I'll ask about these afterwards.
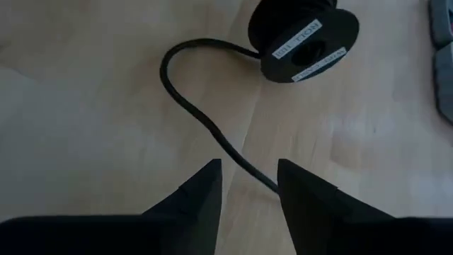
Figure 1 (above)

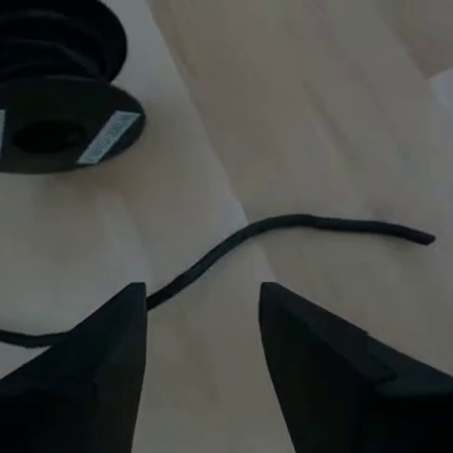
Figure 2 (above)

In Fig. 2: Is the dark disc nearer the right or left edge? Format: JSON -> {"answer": "left"}
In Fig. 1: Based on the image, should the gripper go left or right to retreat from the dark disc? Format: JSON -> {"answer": "left"}
